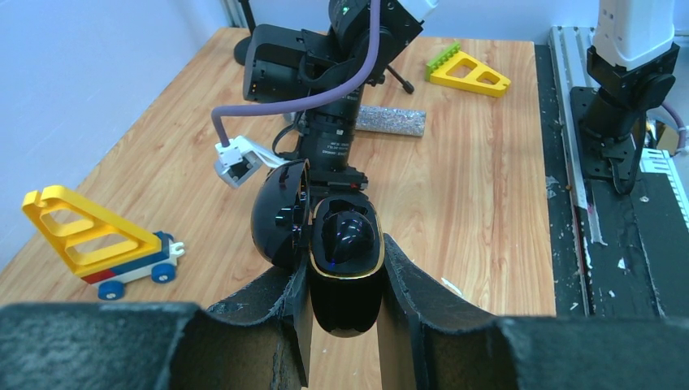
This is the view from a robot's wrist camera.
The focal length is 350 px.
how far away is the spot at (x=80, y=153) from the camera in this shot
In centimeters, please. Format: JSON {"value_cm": 55.9}
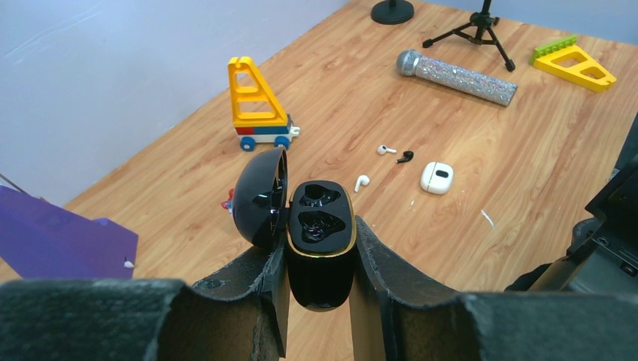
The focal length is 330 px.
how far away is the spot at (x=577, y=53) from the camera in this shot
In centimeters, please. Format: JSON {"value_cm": 63.7}
